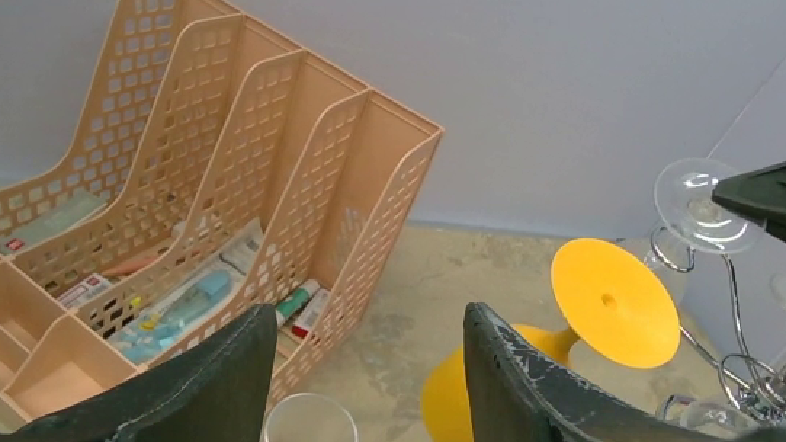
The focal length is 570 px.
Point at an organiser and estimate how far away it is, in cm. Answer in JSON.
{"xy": [253, 128], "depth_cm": 54.5}
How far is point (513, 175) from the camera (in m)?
0.882
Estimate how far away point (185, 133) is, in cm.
58.7
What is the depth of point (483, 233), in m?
0.903
